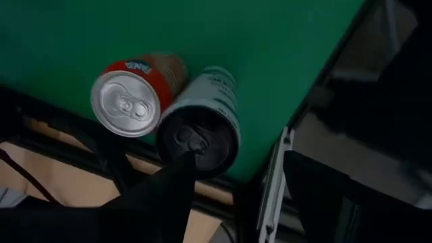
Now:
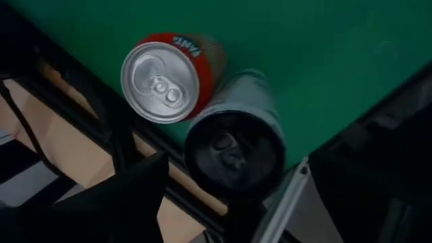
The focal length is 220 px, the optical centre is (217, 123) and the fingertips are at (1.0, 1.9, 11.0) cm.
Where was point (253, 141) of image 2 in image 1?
[209, 126]
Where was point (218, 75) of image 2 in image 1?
[179, 82]
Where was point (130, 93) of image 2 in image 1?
[105, 119]
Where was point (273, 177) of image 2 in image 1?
[234, 151]
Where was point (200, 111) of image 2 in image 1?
[161, 115]
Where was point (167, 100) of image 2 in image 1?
[137, 116]
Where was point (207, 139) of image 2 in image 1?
[171, 136]
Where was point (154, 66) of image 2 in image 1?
[118, 91]
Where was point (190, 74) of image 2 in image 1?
[148, 89]
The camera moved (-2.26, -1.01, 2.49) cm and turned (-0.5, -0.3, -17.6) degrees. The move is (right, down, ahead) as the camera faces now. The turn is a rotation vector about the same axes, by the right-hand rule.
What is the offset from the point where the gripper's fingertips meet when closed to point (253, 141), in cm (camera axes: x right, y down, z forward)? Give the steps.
In image 1: (209, 126)
Lens distortion: small
Without the rotation = (209, 126) rotated by (0.5, 0.3, 17.6) degrees = (210, 122)
Disparity in x = 210 − 253 = -43 px
Pixels from centre = 210 − 217 = -7 px
Depth = (focal length × move right − pixels from centre × move ahead) ÷ disparity = (220 × (-2.26) − (-7) × 2.49) ÷ (-43) = (-497.2 − (-17.43)) ÷ (-43) = -479.77 ÷ (-43) = 11.2 cm
Right of the camera = (x − centre x) × depth ÷ focal length = (253 − 217) × 11.2 ÷ 220 = 1.8 cm
Down from the camera = (y − centre y) × depth ÷ focal length = (141 − 123) × 11.2 ÷ 220 = 0.9 cm
From the fingertips = (right, down, depth) − fingertips = (1.8, 0.9, 11.2) − (1.0, 1.9, 11.0) = (0.8, -1.0, 0.2) cm
Between the fingers? maybe
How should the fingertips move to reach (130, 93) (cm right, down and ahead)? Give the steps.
In image 1: (105, 119)
Lens distortion: small
Without the rotation = (105, 119) rotated by (0.5, 0.3, 17.6) degrees = (113, 84)
Disparity in x = 113 − 130 = -17 px
Pixels from centre = 113 − 217 = -104 px
Depth = (focal length × move right − pixels from centre × move ahead) ÷ disparity = (220 × (-2.26) − (-104) × 2.49) ÷ (-17) = (-497.2 − (-258.96)) ÷ (-17) = -238.24 ÷ (-17) = 14.0 cm
Right of the camera = (x − centre x) × depth ÷ focal length = (130 − 217) × 14.0 ÷ 220 = -5.5 cm
Down from the camera = (y − centre y) × depth ÷ focal length = (93 − 123) × 14.0 ÷ 220 = -1.9 cm
From the fingertips = (right, down, depth) − fingertips = (-5.5, -1.9, 14.0) − (1.0, 1.9, 11.0) = (-6.5, -3.8, 3.0) cm
Between the fingers? no
